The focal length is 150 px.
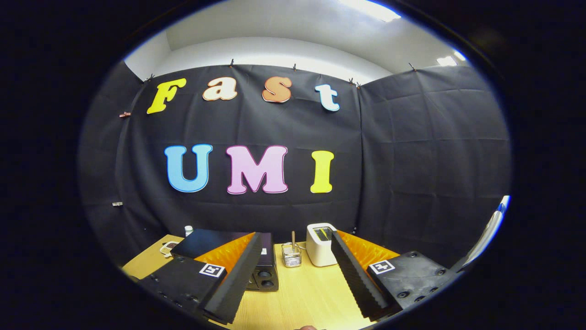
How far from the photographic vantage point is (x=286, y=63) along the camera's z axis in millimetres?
977

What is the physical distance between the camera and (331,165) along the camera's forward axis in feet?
3.502

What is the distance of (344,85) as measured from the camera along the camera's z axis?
1.147 meters

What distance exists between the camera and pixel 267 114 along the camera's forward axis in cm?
92.9

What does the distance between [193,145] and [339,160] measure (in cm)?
101.9

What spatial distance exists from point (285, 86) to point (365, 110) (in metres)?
0.709

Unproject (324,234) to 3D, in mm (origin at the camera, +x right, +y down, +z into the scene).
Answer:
(116, 304, 565)

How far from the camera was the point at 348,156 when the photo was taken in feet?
3.662

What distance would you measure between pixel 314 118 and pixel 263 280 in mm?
1113

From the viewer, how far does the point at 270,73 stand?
0.930 metres

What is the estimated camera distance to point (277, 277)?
1.192 ft

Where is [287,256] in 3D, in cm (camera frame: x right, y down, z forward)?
(-4.2, 42.8, 55.6)

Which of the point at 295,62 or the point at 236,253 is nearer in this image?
the point at 236,253

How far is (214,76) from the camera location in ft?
2.596

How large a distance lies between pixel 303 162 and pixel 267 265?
0.767 meters
